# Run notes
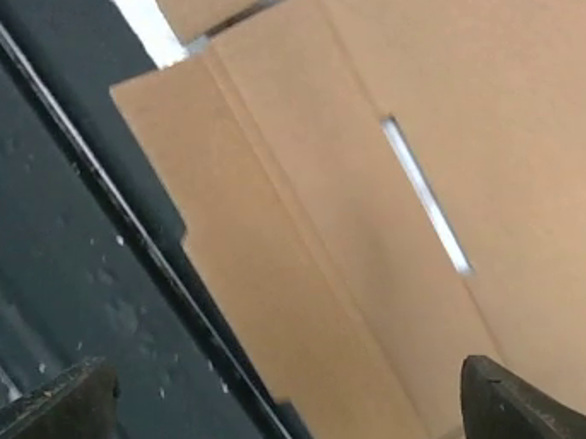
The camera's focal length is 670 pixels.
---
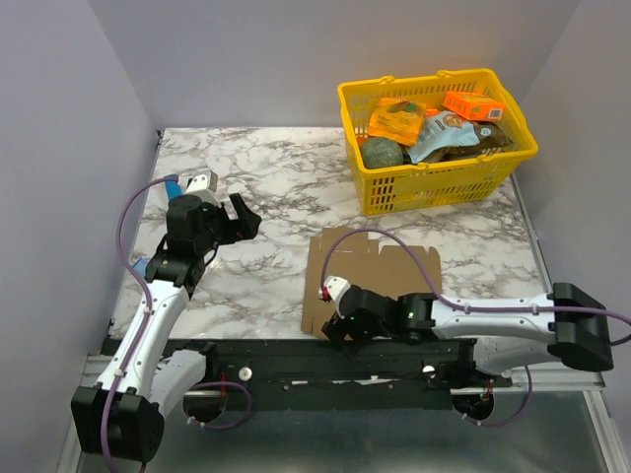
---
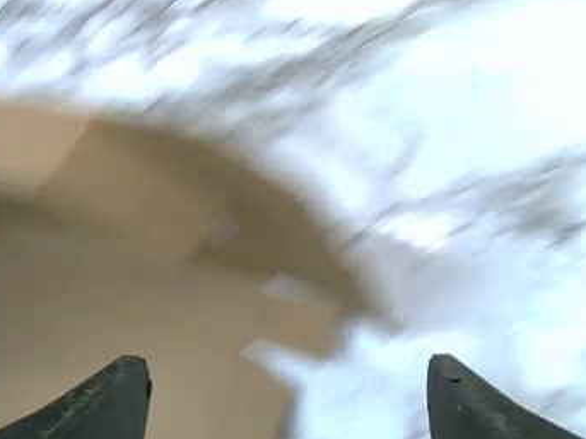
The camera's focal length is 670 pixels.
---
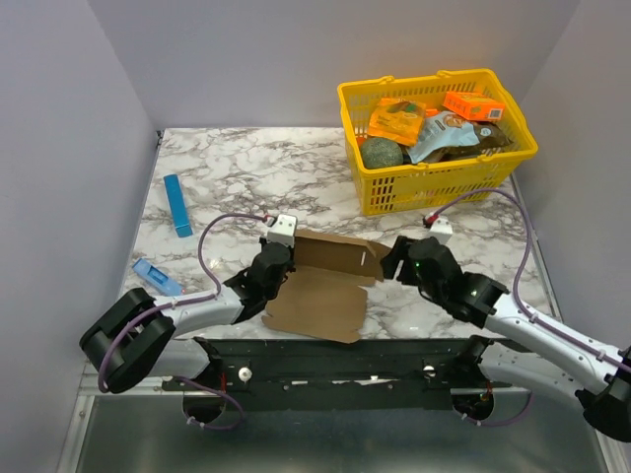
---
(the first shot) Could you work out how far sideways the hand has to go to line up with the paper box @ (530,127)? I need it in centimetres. Best guess: 6.7 centimetres right.
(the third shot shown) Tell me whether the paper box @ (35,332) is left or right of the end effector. For the paper box @ (35,332), it's left.
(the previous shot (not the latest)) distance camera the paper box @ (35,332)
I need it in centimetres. Roughly 32.5 centimetres.
